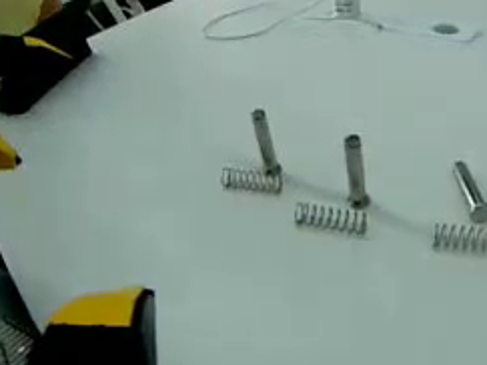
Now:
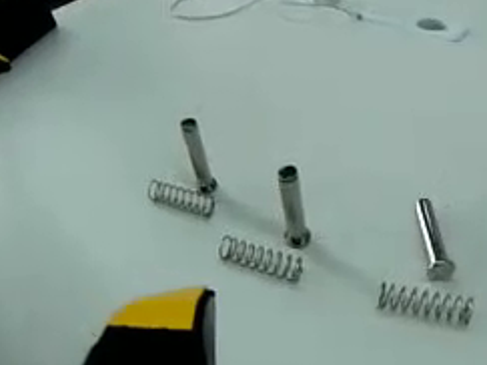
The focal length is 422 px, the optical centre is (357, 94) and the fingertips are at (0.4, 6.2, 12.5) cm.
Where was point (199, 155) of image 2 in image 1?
[267, 141]
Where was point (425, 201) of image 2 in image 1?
[460, 164]
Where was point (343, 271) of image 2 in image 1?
[396, 223]
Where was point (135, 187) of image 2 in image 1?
[208, 176]
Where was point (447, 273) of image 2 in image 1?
out of view
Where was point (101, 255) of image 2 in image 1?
[183, 233]
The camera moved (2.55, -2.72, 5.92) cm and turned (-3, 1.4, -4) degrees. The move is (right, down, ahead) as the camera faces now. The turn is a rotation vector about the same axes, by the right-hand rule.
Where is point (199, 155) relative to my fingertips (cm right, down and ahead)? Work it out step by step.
Match in image 1: (267, 141)
Lens distortion: too large to triangulate
Estimated depth: about 27.1 cm
Right of the camera: about -10.8 cm
Down from the camera: about 4.1 cm
From the fingertips = (right, down, depth) - fingertips = (-10.8, 4.1, 27.1) - (0.4, 6.2, 12.5) = (-11.2, -2.1, 14.6) cm
Would the fingertips close on that exact spot? no
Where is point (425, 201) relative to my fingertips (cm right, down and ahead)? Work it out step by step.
Match in image 1: (460, 164)
Lens distortion: small
With the camera's turn undone = (460, 164) rotated by (3, -1.4, 4) degrees = (444, 148)
Shift in y = 148 - 201 = -53 px
Pixels from centre = 148 - 94 = 54 px
Depth = (focal length * move down - pixels from centre * move ahead) / shift = (422 * (-2.72) - 54 * 5.92) / (-53) = (-1147.84 - 319.68) / (-53) = -1467.52 / (-53) = 27.7 cm
Right of the camera: about 4.6 cm
Down from the camera: about 7.2 cm
From the fingertips = (right, down, depth) - fingertips = (4.6, 7.2, 27.7) - (0.4, 6.2, 12.5) = (4.2, 1.0, 15.2) cm
Would the fingertips close on that exact spot? no
